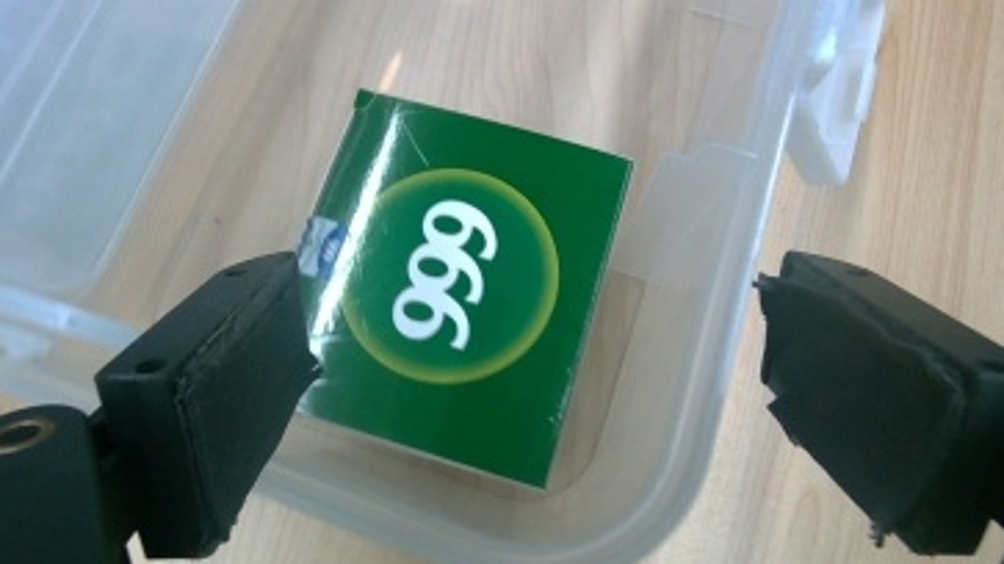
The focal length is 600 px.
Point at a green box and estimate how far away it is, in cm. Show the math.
Position in the image: (454, 247)
Opposite edges: (402, 444), (488, 124)
Apparent size = √((488 - 402)² + (444 - 124)²) = 331 px
Physical size ≈ 8.4 cm
Distance = focal length · physical size / apparent size = 600 · 8.4 / 331 = 15.2 cm
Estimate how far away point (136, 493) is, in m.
0.072
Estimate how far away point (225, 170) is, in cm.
24.4
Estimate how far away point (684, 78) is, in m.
0.247
